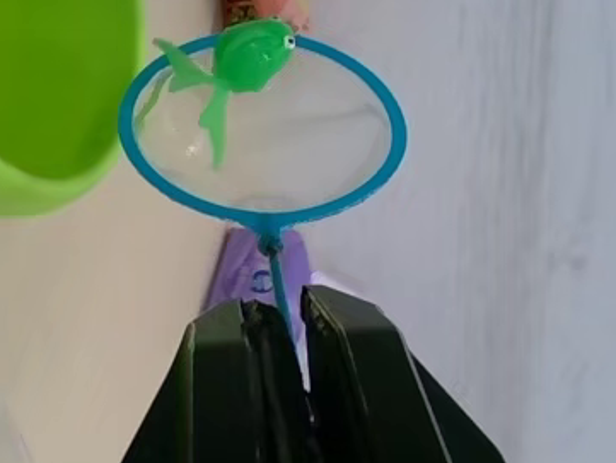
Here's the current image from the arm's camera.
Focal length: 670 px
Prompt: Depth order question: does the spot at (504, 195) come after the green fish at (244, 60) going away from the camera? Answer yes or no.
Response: Yes.

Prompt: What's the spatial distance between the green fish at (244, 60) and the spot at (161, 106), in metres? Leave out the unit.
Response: 0.026

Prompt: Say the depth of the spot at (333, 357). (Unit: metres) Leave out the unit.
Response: 0.071

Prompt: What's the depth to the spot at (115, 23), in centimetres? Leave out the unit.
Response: 20.7

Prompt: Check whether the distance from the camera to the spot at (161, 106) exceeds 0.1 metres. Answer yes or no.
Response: Yes.

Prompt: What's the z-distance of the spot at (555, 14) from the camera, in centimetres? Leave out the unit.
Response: 67.1

